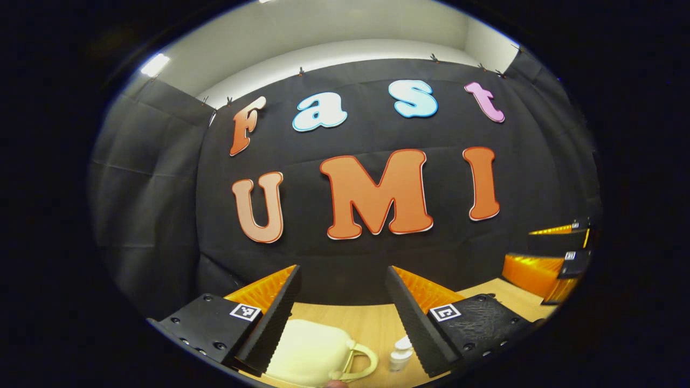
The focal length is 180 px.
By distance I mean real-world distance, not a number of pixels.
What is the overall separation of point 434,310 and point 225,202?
901mm

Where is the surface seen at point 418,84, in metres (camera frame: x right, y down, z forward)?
(0.355, -0.607, 0.599)

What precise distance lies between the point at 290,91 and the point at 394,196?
0.805 m

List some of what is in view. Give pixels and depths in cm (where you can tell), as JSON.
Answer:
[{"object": "small white bottle", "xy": [400, 355]}, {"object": "wooden table", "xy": [372, 323], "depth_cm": 45.9}, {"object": "cream suitcase", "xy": [312, 352]}]

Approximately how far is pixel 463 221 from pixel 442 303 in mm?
595

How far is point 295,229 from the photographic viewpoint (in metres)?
0.634

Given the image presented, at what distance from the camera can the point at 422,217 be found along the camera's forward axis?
1.840ft

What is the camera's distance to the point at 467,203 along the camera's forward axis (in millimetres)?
528

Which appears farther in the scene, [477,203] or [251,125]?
[251,125]

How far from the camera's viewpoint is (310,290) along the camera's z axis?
618mm

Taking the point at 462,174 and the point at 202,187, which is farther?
the point at 202,187

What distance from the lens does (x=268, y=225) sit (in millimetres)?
648

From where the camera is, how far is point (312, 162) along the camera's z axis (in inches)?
25.17

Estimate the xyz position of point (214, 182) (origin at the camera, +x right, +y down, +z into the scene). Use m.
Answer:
(-0.715, -0.081, 0.738)

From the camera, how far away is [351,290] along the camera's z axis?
0.594 meters

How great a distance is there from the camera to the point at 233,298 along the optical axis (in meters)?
0.073

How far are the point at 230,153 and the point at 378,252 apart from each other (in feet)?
2.958
